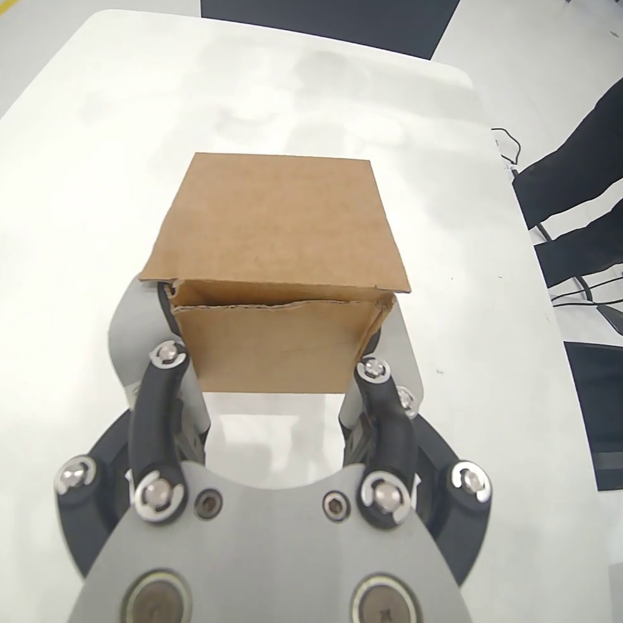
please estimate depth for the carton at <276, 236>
10.3 centimetres
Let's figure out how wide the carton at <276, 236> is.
8.4 centimetres
